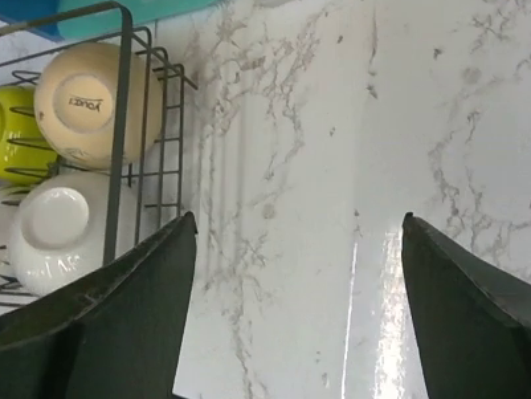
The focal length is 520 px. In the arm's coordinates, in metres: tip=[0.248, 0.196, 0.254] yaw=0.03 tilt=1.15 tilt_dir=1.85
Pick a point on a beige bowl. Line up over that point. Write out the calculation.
Beige bowl: at (77, 85)
Spot straight below the gripper: (472, 253)
Gap right in the image ≈ -0.266 m
Gap up in the image ≈ 0.131 m
Image right, in the arm's axes = (cos(yaw), sin(yaw)) = (cos(0.03), sin(0.03)) = (1.000, 0.030)
Image up, in the arm's axes = (-sin(yaw), cos(yaw)) = (-0.030, 1.000)
Move = gap right × image right + gap up × image up = -0.266 × (1.000, 0.030) + 0.131 × (-0.030, 1.000) = (-0.270, 0.123) m
New position = tip + move = (0.248, 0.196) + (-0.270, 0.123) = (-0.022, 0.319) m
Distance to move = √((-0.270)² + 0.123²) = 0.297 m
Lined up before moving (within 0.02 m)? 0.297 ≥ 0.02, so no
